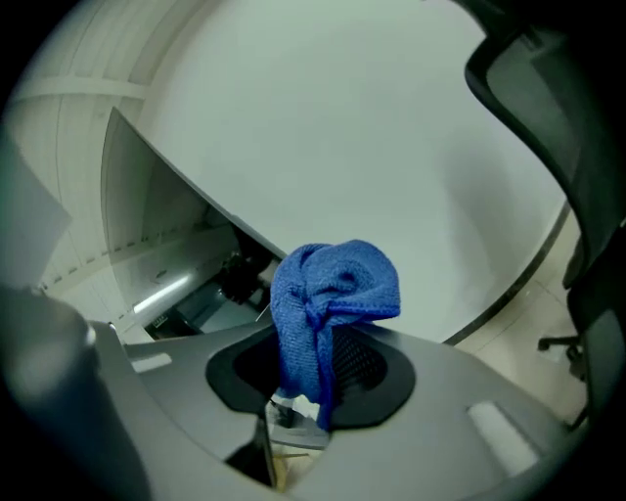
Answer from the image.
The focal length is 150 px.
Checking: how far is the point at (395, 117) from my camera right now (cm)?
34.2
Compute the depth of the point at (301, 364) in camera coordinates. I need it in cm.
7.8
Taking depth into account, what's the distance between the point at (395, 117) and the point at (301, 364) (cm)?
60.4
